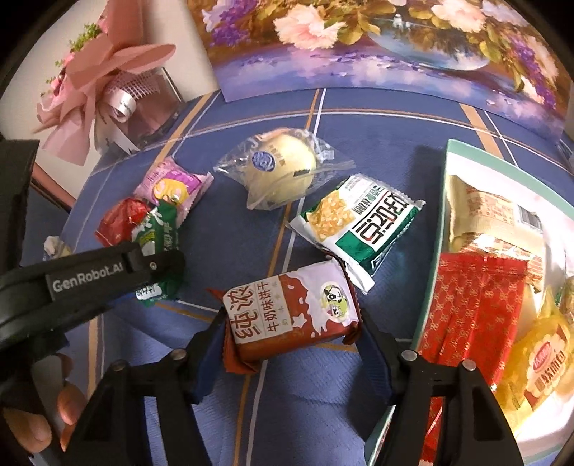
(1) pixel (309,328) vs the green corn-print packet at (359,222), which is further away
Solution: The green corn-print packet at (359,222)
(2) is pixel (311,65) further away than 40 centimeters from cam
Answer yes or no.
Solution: No
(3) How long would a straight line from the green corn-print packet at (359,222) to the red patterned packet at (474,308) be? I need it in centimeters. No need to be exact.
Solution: Roughly 8 centimeters
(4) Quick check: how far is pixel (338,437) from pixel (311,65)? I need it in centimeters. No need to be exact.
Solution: Roughly 38 centimeters
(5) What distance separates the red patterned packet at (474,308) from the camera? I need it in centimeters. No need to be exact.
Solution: Roughly 8 centimeters
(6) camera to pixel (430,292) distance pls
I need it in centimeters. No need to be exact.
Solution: Roughly 10 centimeters
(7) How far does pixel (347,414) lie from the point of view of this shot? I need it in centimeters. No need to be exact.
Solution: Roughly 10 centimeters
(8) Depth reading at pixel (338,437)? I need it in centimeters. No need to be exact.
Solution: Roughly 10 centimeters
